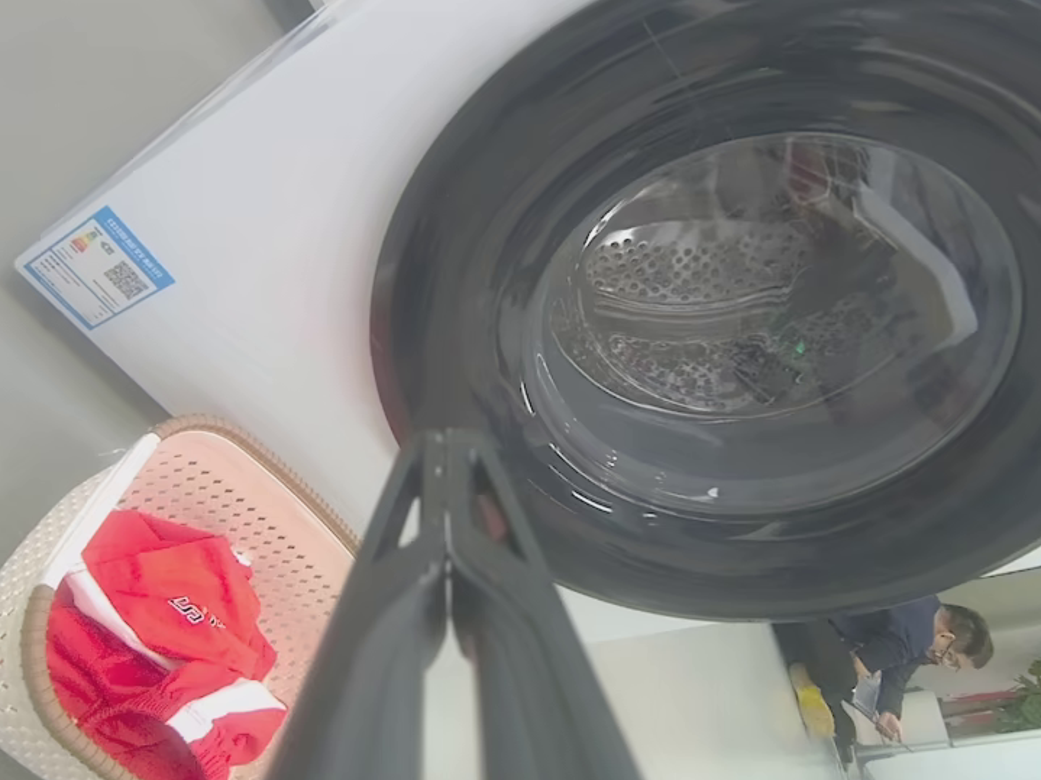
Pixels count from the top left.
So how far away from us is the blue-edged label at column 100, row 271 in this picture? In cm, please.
51.8 centimetres

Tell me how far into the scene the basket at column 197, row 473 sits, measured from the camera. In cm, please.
54.2 centimetres

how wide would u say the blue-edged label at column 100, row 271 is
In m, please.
0.064 metres

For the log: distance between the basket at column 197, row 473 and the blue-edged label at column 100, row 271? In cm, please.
16.7 centimetres

